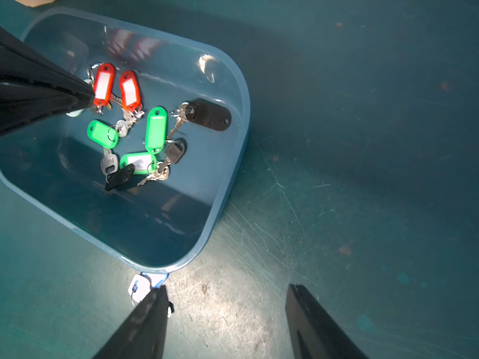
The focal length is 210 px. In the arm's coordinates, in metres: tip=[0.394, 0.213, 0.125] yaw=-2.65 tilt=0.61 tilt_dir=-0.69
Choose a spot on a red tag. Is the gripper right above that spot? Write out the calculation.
Red tag: pixel (104, 77)
Spot straight below the gripper: (257, 254)
Error right in the image ≈ -0.170 m
Error up in the image ≈ 0.178 m
Image right, in the arm's axes = (cos(yaw), sin(yaw)) = (cos(-2.65), sin(-2.65)) = (-0.882, -0.472)
Image up, in the arm's axes = (-sin(yaw), cos(yaw)) = (0.472, -0.882)
Move = error right × image right + error up × image up = -0.170 × (-0.882, -0.472) + 0.178 × (0.472, -0.882) = (0.234, -0.077) m
Target = tip + move = (0.394, 0.213) + (0.234, -0.077) = (0.628, 0.136) m
Distance to move = √(0.234² + (-0.077)²) = 0.246 m
Lined up (within 0.02 m)? 0.246 ≥ 0.02, so no
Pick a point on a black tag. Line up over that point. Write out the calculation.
Black tag: pixel (208, 114)
Spot straight below the gripper: (257, 254)
Error right in the image ≈ -0.048 m
Error up in the image ≈ 0.129 m
Image right, in the arm's axes = (cos(yaw), sin(yaw)) = (cos(-2.65), sin(-2.65)) = (-0.882, -0.472)
Image up, in the arm's axes = (-sin(yaw), cos(yaw)) = (0.472, -0.882)
Move = error right × image right + error up × image up = -0.048 × (-0.882, -0.472) + 0.129 × (0.472, -0.882) = (0.103, -0.091) m
Target = tip + move = (0.394, 0.213) + (0.103, -0.091) = (0.497, 0.122) m
Distance to move = √(0.103² + (-0.091)²) = 0.137 m
Lined up before the move (within 0.02 m)? 0.137 ≥ 0.02, so no
